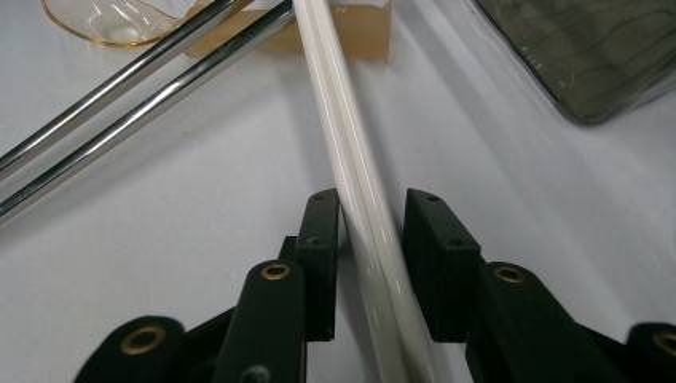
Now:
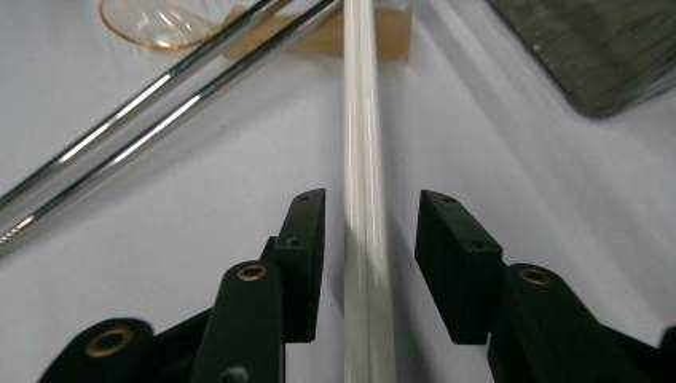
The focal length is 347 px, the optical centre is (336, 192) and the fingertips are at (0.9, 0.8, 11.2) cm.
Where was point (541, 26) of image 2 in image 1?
[528, 26]
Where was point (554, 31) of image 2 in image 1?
[541, 31]
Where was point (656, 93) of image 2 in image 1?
[648, 99]
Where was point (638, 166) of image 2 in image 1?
[630, 177]
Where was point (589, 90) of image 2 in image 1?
[579, 95]
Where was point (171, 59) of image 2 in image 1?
[130, 55]
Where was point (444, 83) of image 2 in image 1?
[426, 86]
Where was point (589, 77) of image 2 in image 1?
[579, 82]
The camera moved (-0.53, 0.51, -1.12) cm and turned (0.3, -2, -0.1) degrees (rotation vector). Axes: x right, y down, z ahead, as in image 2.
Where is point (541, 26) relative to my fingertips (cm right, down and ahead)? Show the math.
Same point in image 1: (528, 26)
Lens distortion: small
Without the rotation = (528, 26) rotated by (-0.3, 2, 0.1) degrees = (544, 25)
Shift in x = 544 - 541 = 3 px, too small to triangulate
Estimated depth ≈ 13.2 cm
Right of the camera = (x - centre x) · depth / focal length = (541 - 336) · 13.2 / 347 = 7.8 cm
Down from the camera = (y - centre y) · depth / focal length = (26 - 192) · 13.2 / 347 = -6.3 cm
Offset = (right, down, depth) - fingertips = (7.8, -6.3, 13.2) - (0.9, 0.8, 11.2) = (6.9, -7.1, 2.0) cm
If I closed now, would that point be between the fingertips? no
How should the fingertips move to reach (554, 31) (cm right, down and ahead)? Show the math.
Same point in image 1: (541, 31)
Lens distortion: small
Without the rotation = (541, 31) rotated by (-0.3, 2, 0.1) degrees = (557, 30)
Shift in x = 557 - 554 = 3 px, too small to triangulate
Estimated depth ≈ 12.7 cm
Right of the camera = (x - centre x) · depth / focal length = (554 - 336) · 12.7 / 347 = 8.0 cm
Down from the camera = (y - centre y) · depth / focal length = (31 - 192) · 12.7 / 347 = -5.9 cm
Offset = (right, down, depth) - fingertips = (8.0, -5.9, 12.7) - (0.9, 0.8, 11.2) = (7.1, -6.7, 1.5) cm
If I closed now, would that point be between the fingertips? no
